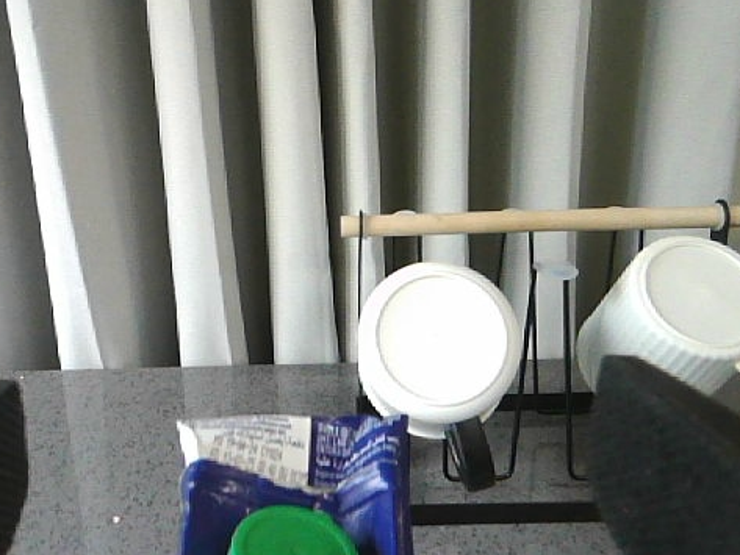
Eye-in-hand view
Seen from the camera, point (201,260) lies at a depth of 61.9 cm.
Point (199,321) lies at roughly 64.4 cm from the camera.
From where the picture was taken, point (462,407) is about 40.1 cm away.
Measured from the camera, point (74,30) is 56.5 cm away.
Seen from the camera, point (304,218) lies at a depth of 60.9 cm.
The segment joining point (201,260) and point (74,30) has a length of 20.1 cm.
The camera is separated from point (632,80) by 61.2 cm.
